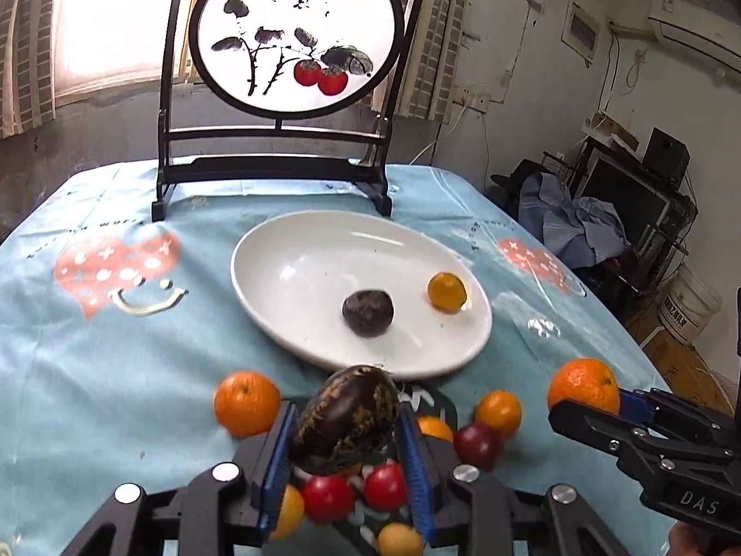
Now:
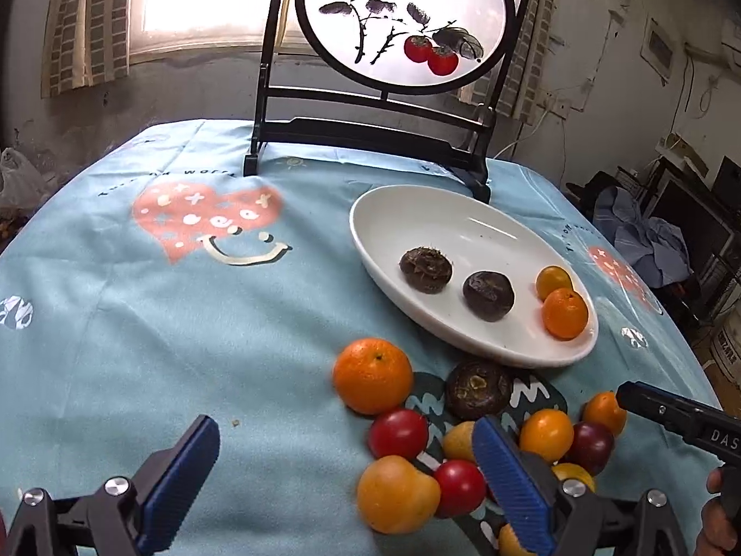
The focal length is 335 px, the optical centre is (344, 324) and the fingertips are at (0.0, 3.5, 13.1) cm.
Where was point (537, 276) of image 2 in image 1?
[428, 284]
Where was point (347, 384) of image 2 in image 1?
[223, 414]
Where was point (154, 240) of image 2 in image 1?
[73, 299]
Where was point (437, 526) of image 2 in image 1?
[315, 532]
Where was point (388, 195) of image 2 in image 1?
[274, 227]
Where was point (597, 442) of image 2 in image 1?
[481, 445]
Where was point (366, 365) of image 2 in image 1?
[233, 397]
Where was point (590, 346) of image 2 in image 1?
[479, 348]
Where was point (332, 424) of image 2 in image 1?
[219, 448]
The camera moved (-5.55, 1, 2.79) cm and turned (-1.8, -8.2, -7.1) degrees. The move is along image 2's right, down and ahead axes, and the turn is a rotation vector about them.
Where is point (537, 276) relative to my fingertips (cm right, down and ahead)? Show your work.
In image 1: (428, 284)
Lens distortion: too large to triangulate
Depth by eye ≈ 29.5 cm
Right of the camera ≈ 19.5 cm
Down from the camera ≈ -4.8 cm
Offset = (right, down, depth) − fingertips = (19.5, -4.8, 29.5) − (0.0, 3.5, 13.1) = (19.5, -8.3, 16.4) cm
Would closing now pinch that exact spot? no
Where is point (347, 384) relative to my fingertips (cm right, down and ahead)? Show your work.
In image 1: (223, 414)
Lens distortion: too large to triangulate
Depth by eye ≈ 17.5 cm
Right of the camera = (x − centre x) × depth ÷ focal length = (347 − 344) × 17.5 ÷ 335 = 0.2 cm
Down from the camera = (y − centre y) × depth ÷ focal length = (384 − 324) × 17.5 ÷ 335 = 3.1 cm
Offset = (right, down, depth) − fingertips = (0.2, 3.1, 17.5) − (0.0, 3.5, 13.1) = (0.2, -0.4, 4.4) cm
Would closing now pinch that exact spot? no
